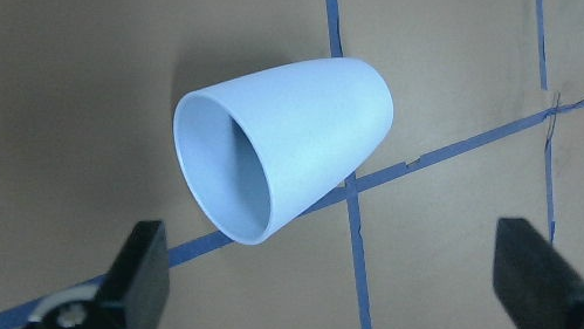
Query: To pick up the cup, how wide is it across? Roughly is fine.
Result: 7 centimetres
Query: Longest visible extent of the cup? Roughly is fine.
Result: 11 centimetres
